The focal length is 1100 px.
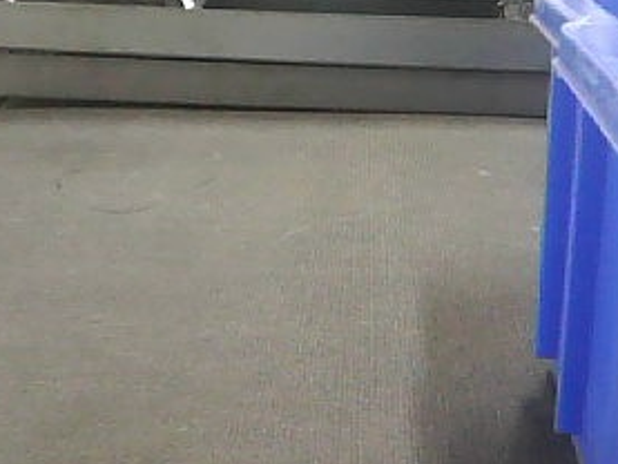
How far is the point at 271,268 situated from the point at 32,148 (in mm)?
317

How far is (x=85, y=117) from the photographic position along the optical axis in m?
0.948

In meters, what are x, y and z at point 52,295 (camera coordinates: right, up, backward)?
(-0.135, -0.034, -0.593)

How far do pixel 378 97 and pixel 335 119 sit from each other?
0.158ft

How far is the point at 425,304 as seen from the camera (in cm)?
57.9

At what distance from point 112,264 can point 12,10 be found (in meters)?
0.381

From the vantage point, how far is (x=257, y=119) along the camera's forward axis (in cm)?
94.3

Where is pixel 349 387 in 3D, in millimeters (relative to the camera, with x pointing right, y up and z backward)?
(18, -69, -490)

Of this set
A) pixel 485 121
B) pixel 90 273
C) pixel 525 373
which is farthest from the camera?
pixel 485 121

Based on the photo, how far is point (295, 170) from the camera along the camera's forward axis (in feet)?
2.648

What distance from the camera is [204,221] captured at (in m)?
0.706

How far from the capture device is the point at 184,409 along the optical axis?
1.550 ft

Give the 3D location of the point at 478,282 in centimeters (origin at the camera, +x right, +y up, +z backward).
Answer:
(9.4, -2.8, -61.0)

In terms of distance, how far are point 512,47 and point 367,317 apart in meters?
0.448

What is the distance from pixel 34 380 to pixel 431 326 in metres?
0.191

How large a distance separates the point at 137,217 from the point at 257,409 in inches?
10.52

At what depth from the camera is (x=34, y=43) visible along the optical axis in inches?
36.91

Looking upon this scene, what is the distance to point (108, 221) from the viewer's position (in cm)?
70.5

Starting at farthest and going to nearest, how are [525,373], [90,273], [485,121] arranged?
1. [485,121]
2. [90,273]
3. [525,373]

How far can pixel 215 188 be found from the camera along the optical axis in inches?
30.21

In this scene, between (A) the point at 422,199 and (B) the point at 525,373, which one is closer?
(B) the point at 525,373

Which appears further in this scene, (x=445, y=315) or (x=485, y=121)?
(x=485, y=121)
